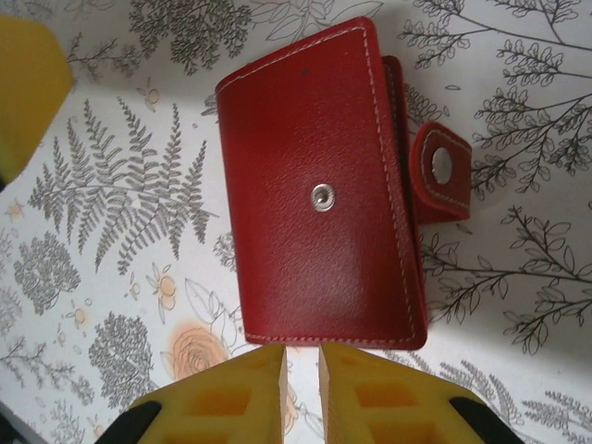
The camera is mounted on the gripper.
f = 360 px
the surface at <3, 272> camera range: 0.265 metres.
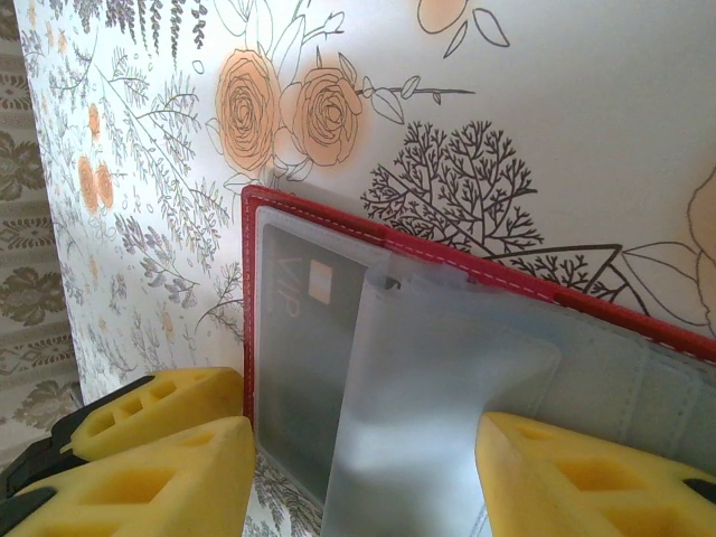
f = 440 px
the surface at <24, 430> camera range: 0.509 metres.
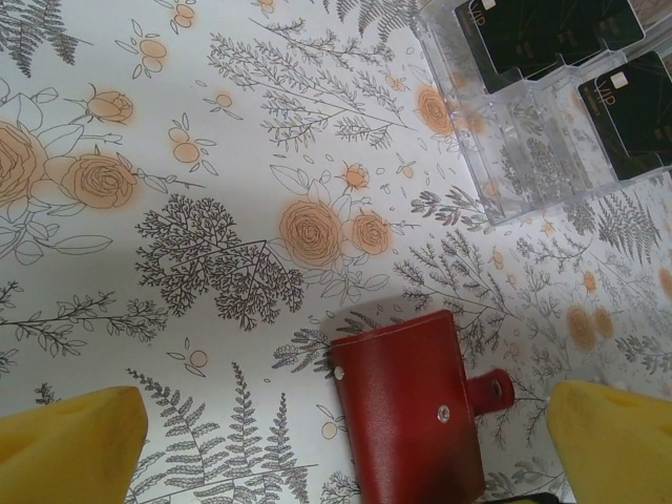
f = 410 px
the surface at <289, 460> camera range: 0.187 metres.
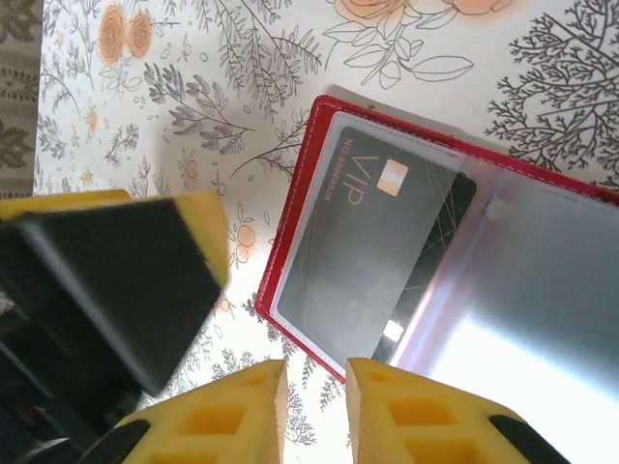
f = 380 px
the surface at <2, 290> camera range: 0.085 metres.
